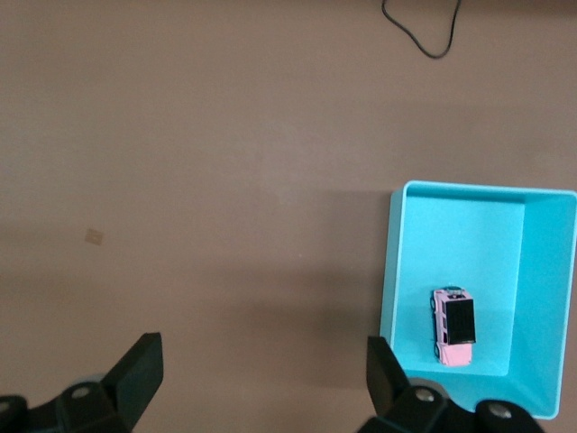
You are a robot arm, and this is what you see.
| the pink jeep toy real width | 6 cm |
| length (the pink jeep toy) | 13 cm |
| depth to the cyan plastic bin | 57 cm |
